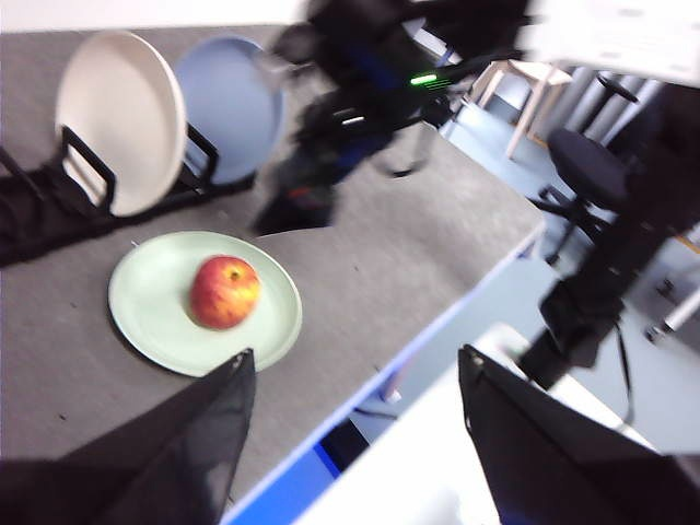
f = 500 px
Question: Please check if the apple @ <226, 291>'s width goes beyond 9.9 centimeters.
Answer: nope

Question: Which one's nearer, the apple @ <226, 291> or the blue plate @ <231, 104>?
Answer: apple

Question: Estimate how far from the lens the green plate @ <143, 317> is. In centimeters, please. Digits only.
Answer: 52.2

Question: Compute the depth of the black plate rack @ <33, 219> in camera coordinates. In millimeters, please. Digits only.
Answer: 542

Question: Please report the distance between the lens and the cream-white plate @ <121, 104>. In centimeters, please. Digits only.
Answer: 59.1

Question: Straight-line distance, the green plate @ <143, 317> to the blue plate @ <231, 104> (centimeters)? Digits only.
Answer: 32.8

